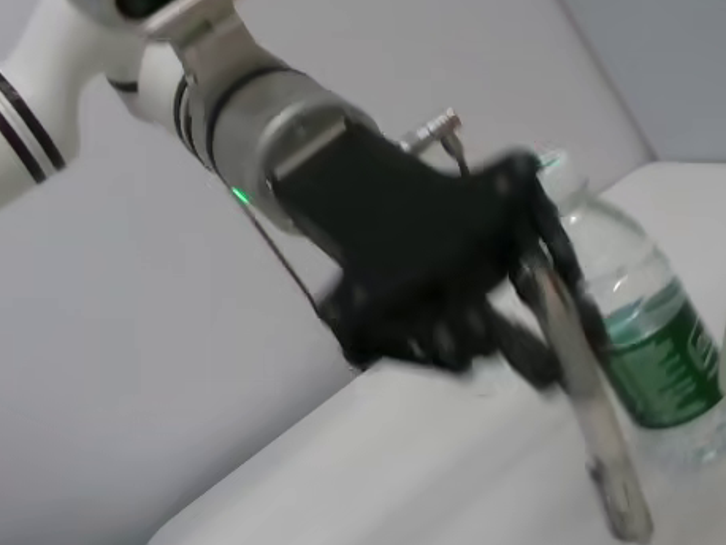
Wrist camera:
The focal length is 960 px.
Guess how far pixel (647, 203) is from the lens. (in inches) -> 33.2 inches
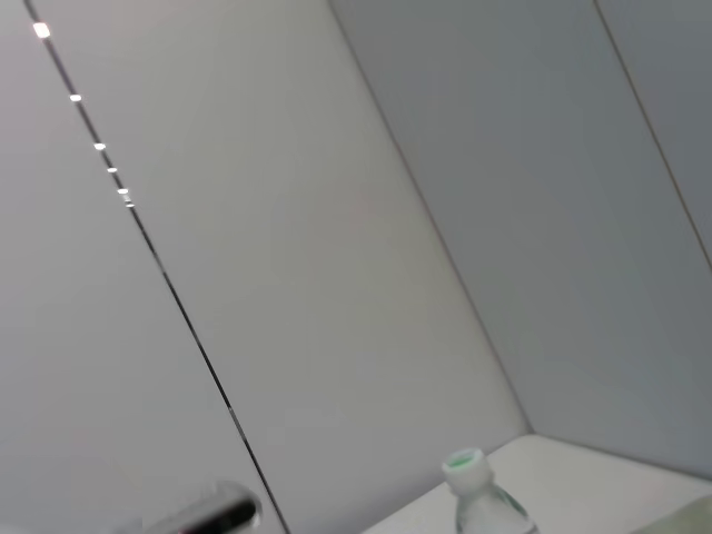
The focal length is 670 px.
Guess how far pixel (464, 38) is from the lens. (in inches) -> 26.5 inches
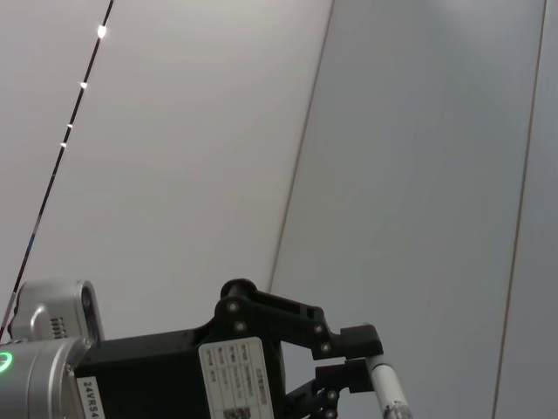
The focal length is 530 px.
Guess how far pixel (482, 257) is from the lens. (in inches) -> 21.9 inches
